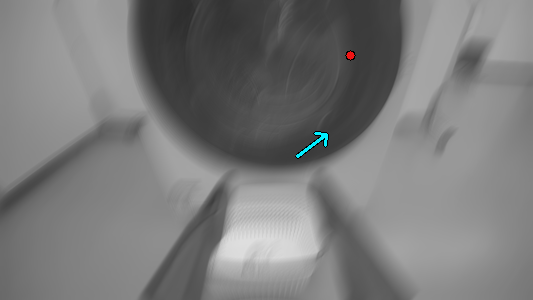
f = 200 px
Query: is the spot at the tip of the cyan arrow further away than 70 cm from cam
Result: No.
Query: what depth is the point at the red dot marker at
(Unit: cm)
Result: 35.7 cm.
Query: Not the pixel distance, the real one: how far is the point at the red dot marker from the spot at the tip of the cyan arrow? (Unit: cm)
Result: 15.0 cm.
